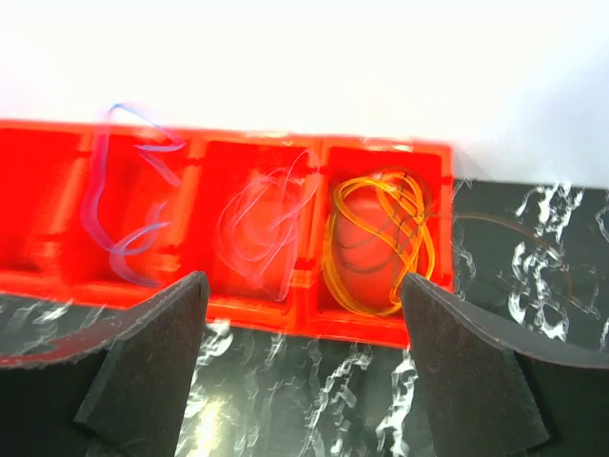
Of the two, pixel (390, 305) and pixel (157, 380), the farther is pixel (390, 305).
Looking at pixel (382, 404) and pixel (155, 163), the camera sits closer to pixel (382, 404).
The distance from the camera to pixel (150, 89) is 31.7 cm.
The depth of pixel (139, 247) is 40.6 cm.
